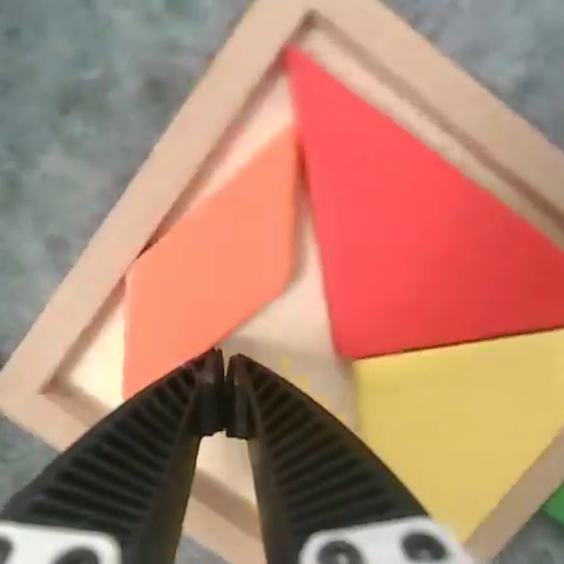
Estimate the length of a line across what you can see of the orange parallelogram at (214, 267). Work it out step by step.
Actual size ≈ 2.8 cm
Edge pixels: (175, 222), (254, 312)
Size in the image = √((254 − 175)² + (312 − 222)²) = 120 px
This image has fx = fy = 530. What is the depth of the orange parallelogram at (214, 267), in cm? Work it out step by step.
Depth = focal length × actual size ÷ size in the image = 530 × 2.8 ÷ 120 = 12.4 cm
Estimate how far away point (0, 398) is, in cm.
12.6
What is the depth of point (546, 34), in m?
0.120
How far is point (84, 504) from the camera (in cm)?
8.1
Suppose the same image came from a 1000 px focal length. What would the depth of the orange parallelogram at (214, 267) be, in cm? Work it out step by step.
Depth = focal length × actual size ÷ size in the image = 1000 × 2.8 ÷ 120 = 23.3 cm
